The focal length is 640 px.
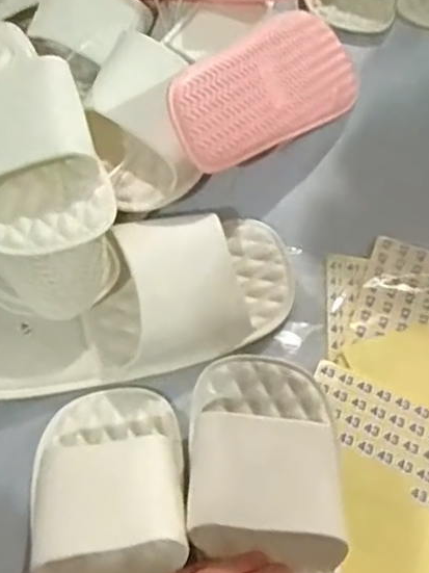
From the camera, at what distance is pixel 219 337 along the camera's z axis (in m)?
0.472

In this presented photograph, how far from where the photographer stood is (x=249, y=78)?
50.9 centimetres

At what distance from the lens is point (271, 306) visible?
1.610 ft

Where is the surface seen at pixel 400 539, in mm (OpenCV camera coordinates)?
(120, 164, 421)

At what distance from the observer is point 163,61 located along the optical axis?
52.8 centimetres

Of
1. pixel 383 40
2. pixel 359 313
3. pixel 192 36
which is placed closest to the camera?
pixel 359 313

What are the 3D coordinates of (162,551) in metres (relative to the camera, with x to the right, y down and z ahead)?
(-0.033, 0.167, 0.397)

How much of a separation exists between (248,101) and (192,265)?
0.146 metres

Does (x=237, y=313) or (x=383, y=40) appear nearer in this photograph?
(x=237, y=313)

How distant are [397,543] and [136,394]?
0.199 meters

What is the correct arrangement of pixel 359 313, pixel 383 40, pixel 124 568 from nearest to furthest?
pixel 124 568 → pixel 359 313 → pixel 383 40

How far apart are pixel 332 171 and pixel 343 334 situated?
6.16 inches

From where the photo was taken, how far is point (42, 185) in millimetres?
451

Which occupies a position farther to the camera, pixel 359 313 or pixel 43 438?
pixel 359 313

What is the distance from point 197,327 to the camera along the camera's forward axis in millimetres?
462

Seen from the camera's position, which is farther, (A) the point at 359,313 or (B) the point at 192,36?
(B) the point at 192,36

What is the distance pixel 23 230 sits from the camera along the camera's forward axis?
1.427 ft

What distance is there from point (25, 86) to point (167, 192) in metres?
0.135

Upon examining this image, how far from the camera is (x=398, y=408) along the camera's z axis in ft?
1.519

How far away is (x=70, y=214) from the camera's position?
44.3cm

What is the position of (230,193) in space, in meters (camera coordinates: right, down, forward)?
(0.013, -0.081, 0.560)

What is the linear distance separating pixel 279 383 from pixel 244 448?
70mm

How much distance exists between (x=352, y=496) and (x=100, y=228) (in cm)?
25.0
